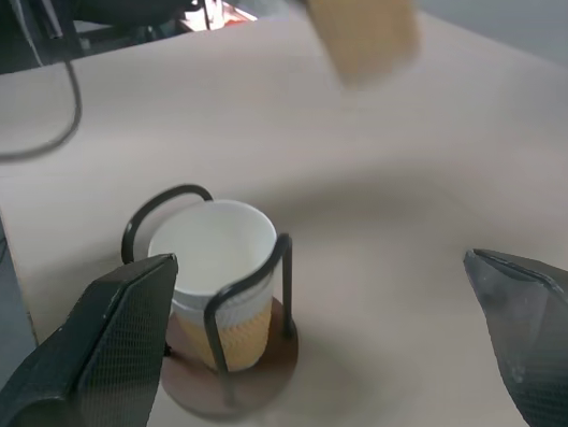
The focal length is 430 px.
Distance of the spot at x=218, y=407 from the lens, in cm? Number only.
26.0
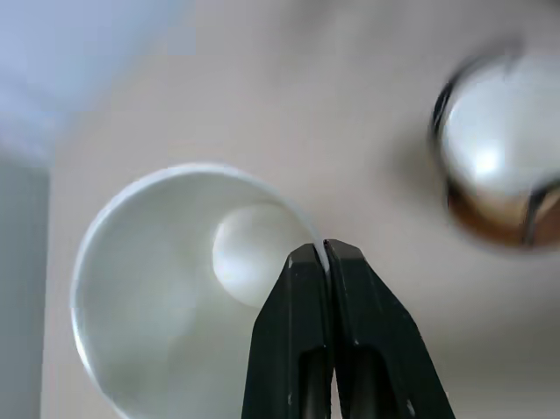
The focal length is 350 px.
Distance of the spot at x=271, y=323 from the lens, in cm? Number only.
6.7
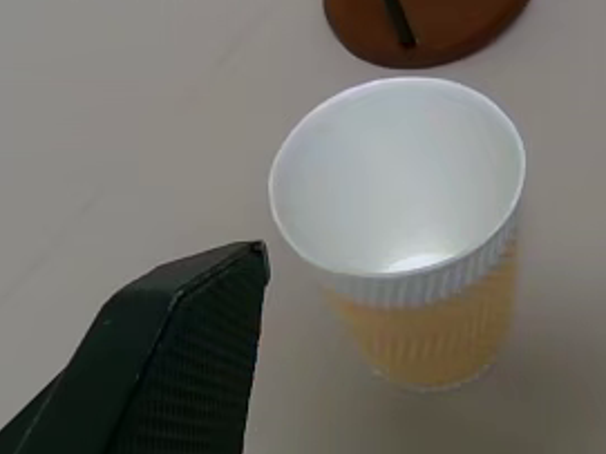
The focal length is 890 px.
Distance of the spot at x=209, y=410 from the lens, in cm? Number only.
8.8
